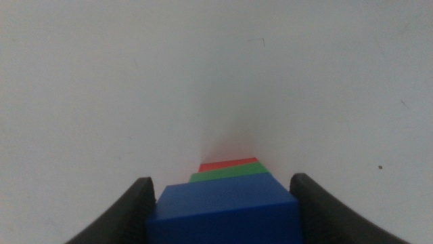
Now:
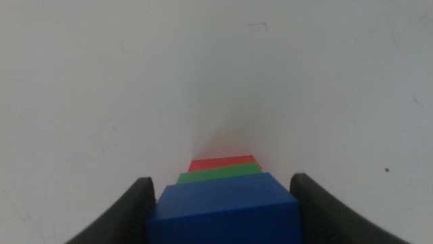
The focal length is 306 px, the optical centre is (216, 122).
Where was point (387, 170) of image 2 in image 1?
[380, 167]
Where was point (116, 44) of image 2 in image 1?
[129, 61]
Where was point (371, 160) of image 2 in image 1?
[365, 159]
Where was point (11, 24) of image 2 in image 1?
[34, 45]
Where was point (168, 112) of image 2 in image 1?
[177, 120]
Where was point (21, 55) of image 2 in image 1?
[44, 73]
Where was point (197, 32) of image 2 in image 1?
[202, 48]
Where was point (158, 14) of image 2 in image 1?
[167, 33]
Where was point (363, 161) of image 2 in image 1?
[358, 160]
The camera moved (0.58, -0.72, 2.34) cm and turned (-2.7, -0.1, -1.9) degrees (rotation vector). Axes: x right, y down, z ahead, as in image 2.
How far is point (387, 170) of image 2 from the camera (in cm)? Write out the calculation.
Same point in image 1: (380, 167)
Lens distortion: small
Without the rotation = (380, 167) rotated by (2.7, 0.1, 1.9) degrees = (378, 158)
Shift in y = 158 - 170 = -12 px
Pixels from centre = 158 - 122 = 36 px
Depth = (focal length * move down - pixels from centre * move ahead) / shift = (306 * (-0.72) - 36 * 2.34) / (-12) = (-220.32 - 84.24) / (-12) = -304.56 / (-12) = 25.4 cm
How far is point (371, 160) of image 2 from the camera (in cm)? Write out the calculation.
Same point in image 1: (365, 159)
Lens distortion: small
Without the rotation = (365, 159) rotated by (2.7, 0.1, 1.9) degrees = (364, 149)
Shift in y = 149 - 160 = -11 px
Pixels from centre = 149 - 122 = 27 px
Depth = (focal length * move down - pixels from centre * move ahead) / shift = (306 * (-0.72) - 27 * 2.34) / (-11) = (-220.32 - 63.18) / (-11) = -283.5 / (-11) = 25.8 cm
